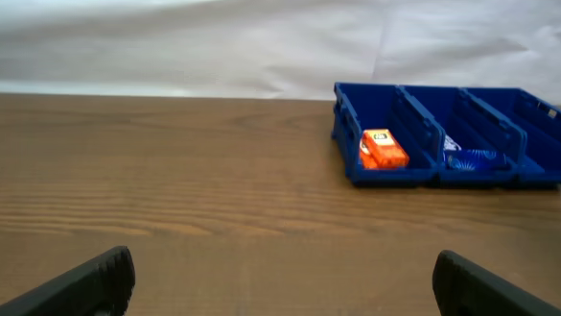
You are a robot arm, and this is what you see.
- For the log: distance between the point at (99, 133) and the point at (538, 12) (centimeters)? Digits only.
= 76.5
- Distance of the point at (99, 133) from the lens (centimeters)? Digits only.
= 47.6
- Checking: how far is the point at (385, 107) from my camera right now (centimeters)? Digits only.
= 48.2
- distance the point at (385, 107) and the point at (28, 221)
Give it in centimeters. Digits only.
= 47.9
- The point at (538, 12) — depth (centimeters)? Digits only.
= 53.9
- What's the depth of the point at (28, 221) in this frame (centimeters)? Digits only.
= 32.1
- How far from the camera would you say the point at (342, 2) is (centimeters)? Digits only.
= 51.4
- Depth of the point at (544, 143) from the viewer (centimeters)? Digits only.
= 43.1
